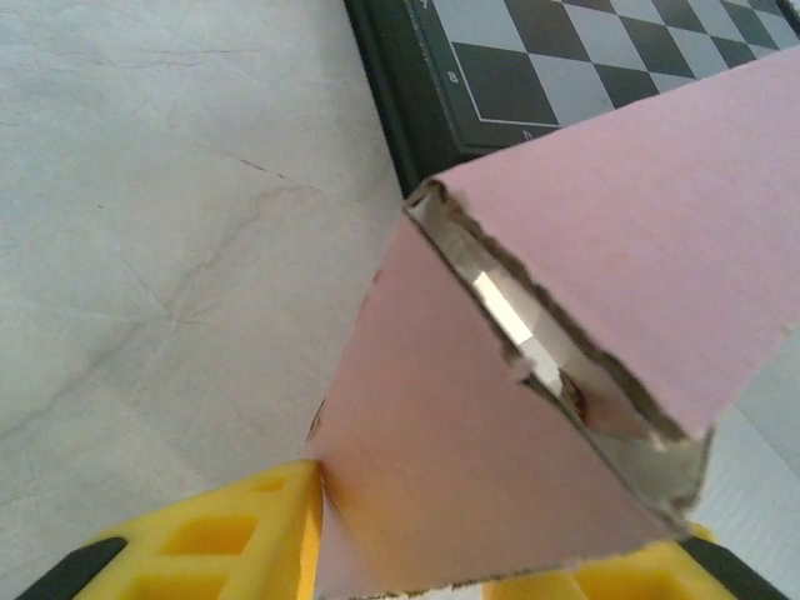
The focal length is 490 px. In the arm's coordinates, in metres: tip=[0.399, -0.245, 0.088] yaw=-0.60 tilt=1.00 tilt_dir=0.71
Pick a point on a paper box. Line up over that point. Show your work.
Paper box: pixel (500, 438)
Spot straight below the gripper: (397, 487)
Gap right in the picture ≈ -0.009 m, ignoring height (the point only appears right of the landing spot because of the viewpoint)
Gap up in the picture ≈ -0.001 m
Picture right, in the arm's axes = (cos(yaw), sin(yaw)) = (cos(-0.60), sin(-0.60)) = (0.825, -0.565)
Picture up, in the arm's axes = (-sin(yaw), cos(yaw)) = (0.565, 0.825)
Move = gap right · picture right + gap up · picture up = -0.009 · (0.825, -0.565) + (-0.001) · (0.565, 0.825) = (-0.008, 0.004) m
Goal = tip + move = (0.399, -0.245) + (-0.008, 0.004) = (0.391, -0.241) m
Length of the move = √((-0.008)² + 0.004²) = 0.009 m
Lined up to begin with (within 0.02 m)? 0.009 < 0.02, so yes
